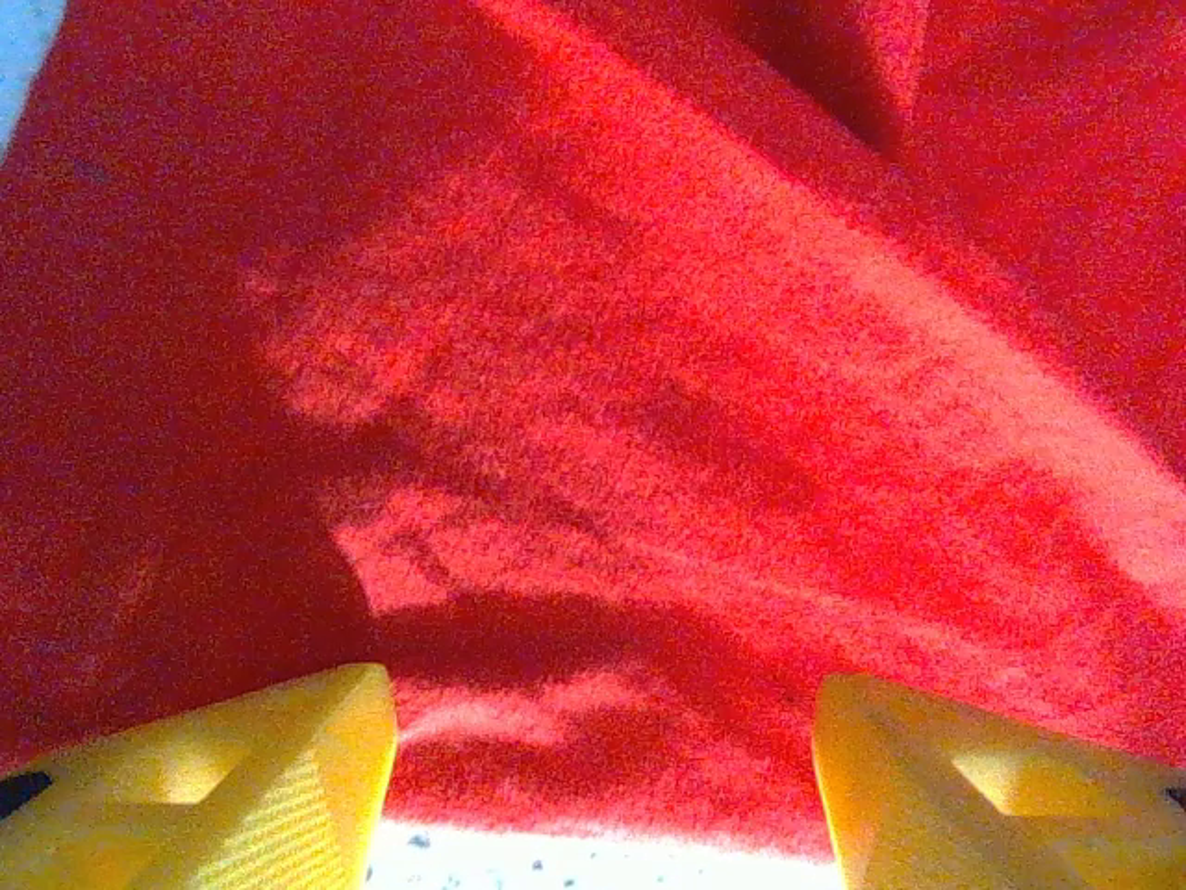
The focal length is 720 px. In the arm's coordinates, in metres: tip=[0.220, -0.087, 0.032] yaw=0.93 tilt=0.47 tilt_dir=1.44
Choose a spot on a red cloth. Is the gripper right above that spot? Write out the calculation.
Red cloth: pixel (623, 369)
Where the gripper would land: (555, 644)
Gap right in the picture: about 0.012 m
Gap up in the picture: about 0.041 m
Picture right, in the arm's axes = (cos(yaw), sin(yaw)) = (cos(0.93), sin(0.93)) = (0.598, 0.802)
Picture up, in the arm's axes = (-sin(yaw), cos(yaw)) = (-0.802, 0.598)
Move = gap right * picture right + gap up * picture up = 0.012 * (0.598, 0.802) + 0.041 * (-0.802, 0.598) = (-0.026, 0.034) m
Target = tip + move = (0.220, -0.087) + (-0.026, 0.034) = (0.194, -0.053) m
Length of the move = sqrt((-0.026)^2 + 0.034^2) = 0.043 m
Lined up (within 0.02 m)? 0.043 >= 0.02, so no
